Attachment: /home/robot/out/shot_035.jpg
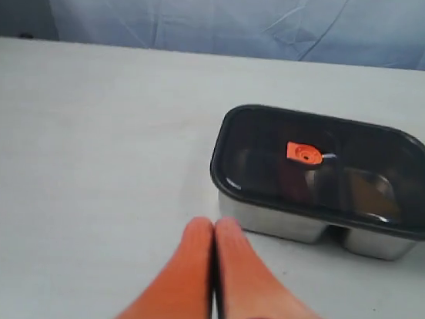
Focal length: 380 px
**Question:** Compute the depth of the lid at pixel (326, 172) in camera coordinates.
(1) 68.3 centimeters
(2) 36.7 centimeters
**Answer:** 2

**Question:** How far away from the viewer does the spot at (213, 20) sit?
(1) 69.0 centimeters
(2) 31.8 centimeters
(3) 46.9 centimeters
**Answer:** 1

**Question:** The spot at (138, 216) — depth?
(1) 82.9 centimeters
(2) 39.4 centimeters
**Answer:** 2

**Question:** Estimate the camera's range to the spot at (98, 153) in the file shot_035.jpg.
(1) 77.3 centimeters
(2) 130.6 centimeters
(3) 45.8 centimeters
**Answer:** 3

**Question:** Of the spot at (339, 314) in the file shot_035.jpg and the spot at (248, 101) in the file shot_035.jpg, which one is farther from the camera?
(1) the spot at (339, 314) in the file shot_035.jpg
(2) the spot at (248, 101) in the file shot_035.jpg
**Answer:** 2

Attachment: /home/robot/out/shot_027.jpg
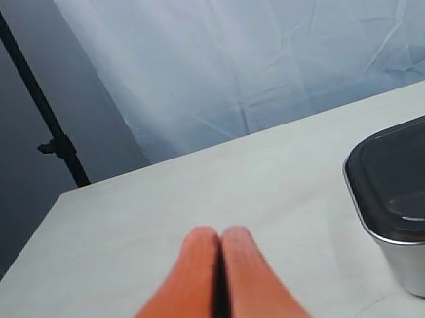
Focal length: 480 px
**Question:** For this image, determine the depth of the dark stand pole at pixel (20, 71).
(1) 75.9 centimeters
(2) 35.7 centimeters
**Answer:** 1

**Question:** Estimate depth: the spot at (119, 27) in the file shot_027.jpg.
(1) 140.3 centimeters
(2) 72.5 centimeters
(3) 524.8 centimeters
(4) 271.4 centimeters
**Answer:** 2

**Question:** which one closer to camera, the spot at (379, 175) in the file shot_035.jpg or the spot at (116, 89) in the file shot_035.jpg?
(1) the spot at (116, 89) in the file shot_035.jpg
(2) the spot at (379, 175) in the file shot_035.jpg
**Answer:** 2

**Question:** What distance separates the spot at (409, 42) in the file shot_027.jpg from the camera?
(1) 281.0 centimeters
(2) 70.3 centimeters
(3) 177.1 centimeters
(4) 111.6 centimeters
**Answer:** 2

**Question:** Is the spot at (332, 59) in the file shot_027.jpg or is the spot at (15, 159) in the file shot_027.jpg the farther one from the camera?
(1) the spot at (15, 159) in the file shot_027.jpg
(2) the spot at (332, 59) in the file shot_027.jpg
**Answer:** 1

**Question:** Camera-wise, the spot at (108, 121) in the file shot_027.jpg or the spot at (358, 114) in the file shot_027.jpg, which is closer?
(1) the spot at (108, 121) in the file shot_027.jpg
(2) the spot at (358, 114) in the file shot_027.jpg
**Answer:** 2

